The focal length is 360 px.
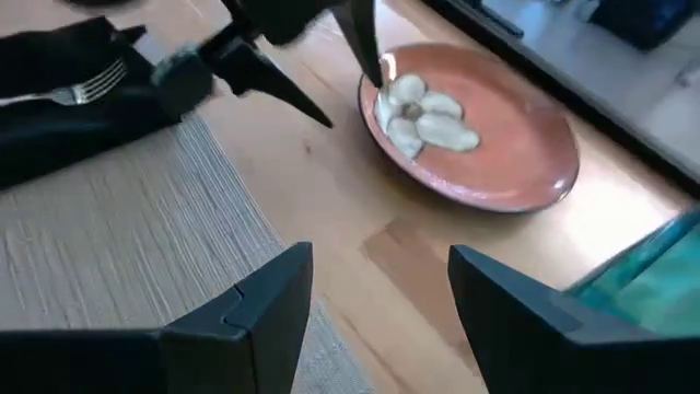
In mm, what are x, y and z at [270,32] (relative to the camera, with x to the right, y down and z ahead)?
(-36, -76, 161)

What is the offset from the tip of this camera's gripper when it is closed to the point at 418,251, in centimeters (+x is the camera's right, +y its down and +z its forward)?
(4.3, 2.3, 16.9)

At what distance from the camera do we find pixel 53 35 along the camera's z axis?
1.060 feet

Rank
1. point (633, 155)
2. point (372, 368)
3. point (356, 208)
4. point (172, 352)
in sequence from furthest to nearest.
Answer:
point (633, 155)
point (356, 208)
point (372, 368)
point (172, 352)

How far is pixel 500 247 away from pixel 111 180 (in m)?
0.31

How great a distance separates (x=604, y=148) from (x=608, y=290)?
25.2 cm

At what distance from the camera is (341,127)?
0.34 m

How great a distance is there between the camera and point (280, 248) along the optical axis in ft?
0.83

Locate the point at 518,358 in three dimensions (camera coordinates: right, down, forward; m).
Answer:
(0.034, 0.032, 0.070)

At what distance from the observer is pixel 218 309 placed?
0.06 metres

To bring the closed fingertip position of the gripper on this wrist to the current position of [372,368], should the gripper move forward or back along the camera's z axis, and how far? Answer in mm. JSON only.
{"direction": "forward", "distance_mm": 114}

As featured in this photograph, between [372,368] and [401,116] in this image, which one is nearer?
[372,368]

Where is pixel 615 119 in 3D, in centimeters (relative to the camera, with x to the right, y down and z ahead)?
(30.4, -9.0, 40.1)

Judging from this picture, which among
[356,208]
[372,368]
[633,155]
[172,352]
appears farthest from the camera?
[633,155]

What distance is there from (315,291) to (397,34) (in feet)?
1.14

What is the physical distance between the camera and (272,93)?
0.762ft

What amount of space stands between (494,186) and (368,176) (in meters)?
0.12

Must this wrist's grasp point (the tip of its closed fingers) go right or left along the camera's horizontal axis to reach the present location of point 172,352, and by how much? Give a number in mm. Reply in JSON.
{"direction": "left", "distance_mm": 28}

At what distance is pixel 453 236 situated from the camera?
292 millimetres

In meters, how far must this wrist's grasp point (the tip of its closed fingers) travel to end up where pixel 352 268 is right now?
0.15

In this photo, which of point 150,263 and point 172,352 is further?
point 150,263

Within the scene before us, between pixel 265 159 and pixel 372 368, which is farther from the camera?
pixel 265 159

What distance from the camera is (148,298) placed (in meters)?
0.21

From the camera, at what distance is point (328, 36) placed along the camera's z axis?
0.41m

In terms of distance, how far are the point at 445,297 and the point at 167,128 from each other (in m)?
0.26

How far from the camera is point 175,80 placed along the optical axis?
0.716ft

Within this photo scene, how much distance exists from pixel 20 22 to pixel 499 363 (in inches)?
18.82
